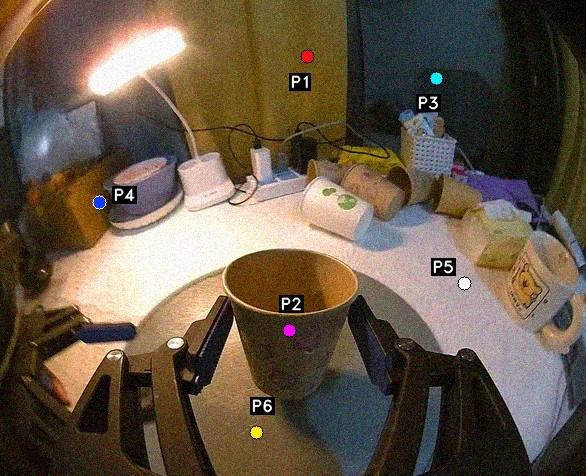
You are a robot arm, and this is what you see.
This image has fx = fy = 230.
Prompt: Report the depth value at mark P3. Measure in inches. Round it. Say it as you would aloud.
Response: Seventeen inches.

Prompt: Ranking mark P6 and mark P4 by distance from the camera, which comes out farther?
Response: Mark P4.

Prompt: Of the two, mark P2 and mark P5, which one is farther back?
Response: Mark P5.

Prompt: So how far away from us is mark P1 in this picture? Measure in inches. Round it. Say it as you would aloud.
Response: Twelve inches.

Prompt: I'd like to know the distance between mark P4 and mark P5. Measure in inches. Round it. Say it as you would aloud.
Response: Twenty-five inches.

